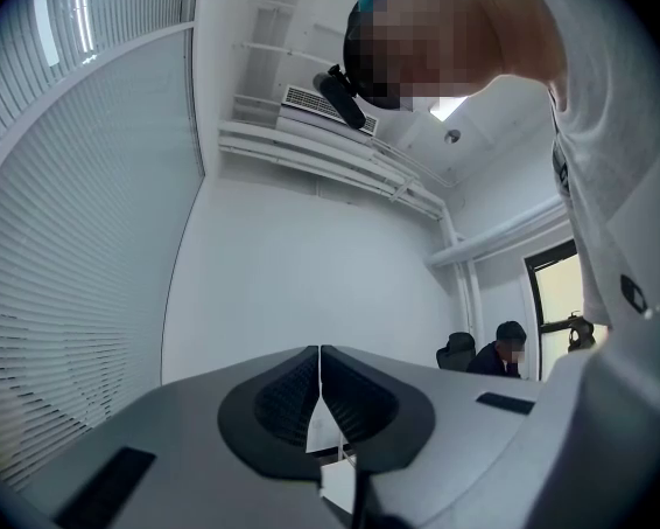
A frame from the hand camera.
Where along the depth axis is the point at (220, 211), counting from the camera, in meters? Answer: Approximately 1.362 meters.
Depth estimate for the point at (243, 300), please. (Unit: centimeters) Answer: The point at (243, 300) sits about 122.0 centimeters away.
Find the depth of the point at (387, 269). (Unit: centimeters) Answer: Close to 194.1 centimeters.
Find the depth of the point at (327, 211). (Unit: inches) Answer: That's 73.0 inches.
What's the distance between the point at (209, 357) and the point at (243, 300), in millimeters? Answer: About 480 millimeters, straight-line.
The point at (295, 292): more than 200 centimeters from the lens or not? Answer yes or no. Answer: no
